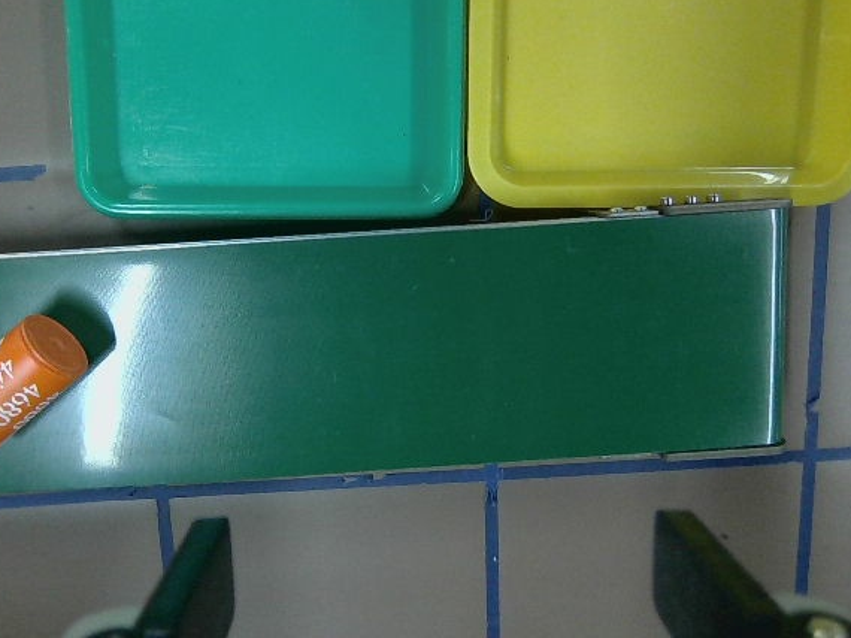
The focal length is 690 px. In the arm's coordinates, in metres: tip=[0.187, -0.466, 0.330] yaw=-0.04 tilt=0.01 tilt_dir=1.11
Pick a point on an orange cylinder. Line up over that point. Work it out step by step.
Orange cylinder: pixel (36, 360)
Going straight down, the gripper lands at: (405, 331)
Error right in the image ≈ -0.213 m
Error up in the image ≈ -0.009 m
Image right, in the arm's axes = (cos(yaw), sin(yaw)) = (cos(-0.04), sin(-0.04)) = (0.999, -0.040)
Image up, in the arm's axes = (-sin(yaw), cos(yaw)) = (0.040, 0.999)
Move = error right × image right + error up × image up = -0.213 × (0.999, -0.040) + (-0.009) × (0.040, 0.999) = (-0.213, 0.000) m
Goal = tip + move = (0.187, -0.466) + (-0.213, 0.000) = (-0.026, -0.466) m
Length of the move = √((-0.213)² + 0.000²) = 0.213 m
Lined up already (within 0.02 m)? 0.213 ≥ 0.02, so no
